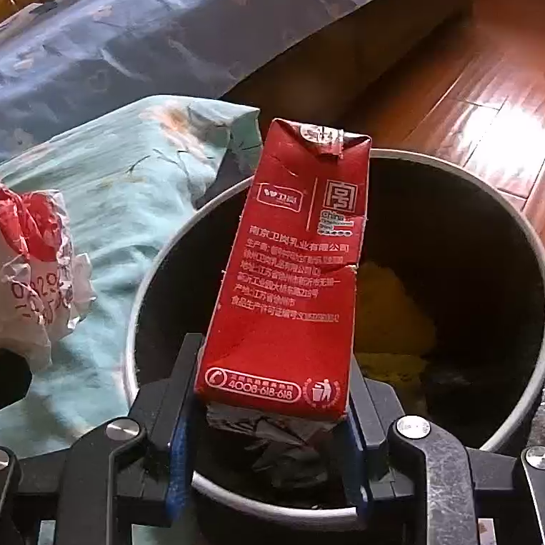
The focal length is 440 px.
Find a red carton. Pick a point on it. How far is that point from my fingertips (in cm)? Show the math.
Where the fingertips would meet: at (263, 354), depth: about 12.9 cm
Red carton: at (278, 343), depth: about 9.0 cm
Ahead = object depth - fingertip depth = 9.0 - 12.9 = -3.9 cm
Right of the fingertips: about 0.3 cm
Down from the fingertips: about -1.3 cm
Total distance = sqrt(ahead^2 + right^2 + down^2) = sqrt((-3.9)^2 + 0.3^2 + (-1.3)^2) = 4.1 cm
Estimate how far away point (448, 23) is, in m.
1.34
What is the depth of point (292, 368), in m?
0.09
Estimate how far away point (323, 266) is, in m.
0.10
